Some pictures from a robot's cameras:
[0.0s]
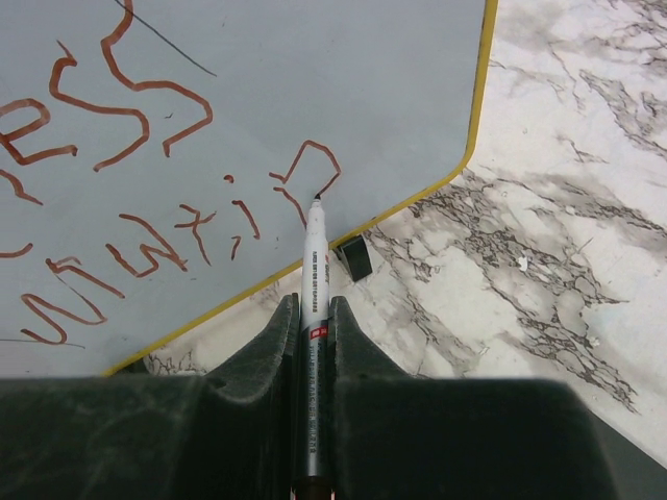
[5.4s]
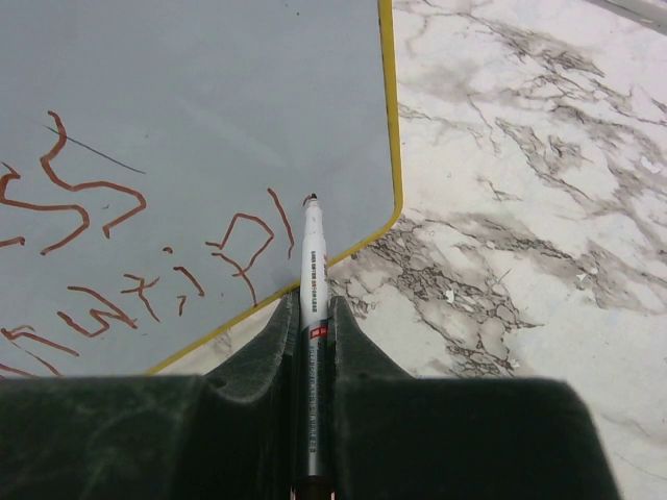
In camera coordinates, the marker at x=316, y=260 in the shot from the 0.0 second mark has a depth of 15.6 centimetres.
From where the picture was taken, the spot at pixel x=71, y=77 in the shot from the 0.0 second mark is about 10.3 centimetres away.
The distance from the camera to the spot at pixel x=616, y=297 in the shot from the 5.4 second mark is 25.5 centimetres.
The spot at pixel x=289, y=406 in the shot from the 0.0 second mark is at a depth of 8.7 centimetres.
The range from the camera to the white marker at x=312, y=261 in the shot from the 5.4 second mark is 15.5 centimetres.
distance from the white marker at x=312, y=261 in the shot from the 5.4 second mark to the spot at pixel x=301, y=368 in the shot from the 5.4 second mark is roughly 5.4 centimetres
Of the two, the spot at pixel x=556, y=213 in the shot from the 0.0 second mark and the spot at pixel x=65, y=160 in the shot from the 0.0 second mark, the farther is the spot at pixel x=556, y=213 in the shot from the 0.0 second mark.
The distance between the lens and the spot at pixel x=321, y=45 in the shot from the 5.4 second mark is 15.2 centimetres.
